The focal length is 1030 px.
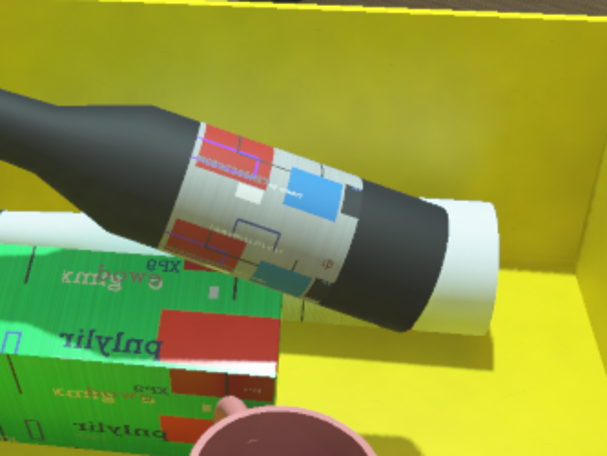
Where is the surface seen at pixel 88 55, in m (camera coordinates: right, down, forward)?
(-0.128, -0.103, 0.599)

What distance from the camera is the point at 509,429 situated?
0.559 meters

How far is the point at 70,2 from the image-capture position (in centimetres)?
57.9

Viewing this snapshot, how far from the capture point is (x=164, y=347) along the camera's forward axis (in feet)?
1.498

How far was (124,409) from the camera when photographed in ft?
1.592

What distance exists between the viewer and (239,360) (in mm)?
455

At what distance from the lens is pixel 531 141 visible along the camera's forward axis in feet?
2.054

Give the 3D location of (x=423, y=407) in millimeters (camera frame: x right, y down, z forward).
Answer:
(63, 95, 567)

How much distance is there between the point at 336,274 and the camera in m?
0.441

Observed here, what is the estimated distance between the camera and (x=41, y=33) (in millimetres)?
591

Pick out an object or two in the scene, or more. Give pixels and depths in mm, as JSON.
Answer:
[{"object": "bottle", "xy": [212, 197], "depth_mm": 427}, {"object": "box", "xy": [93, 347], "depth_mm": 454}]
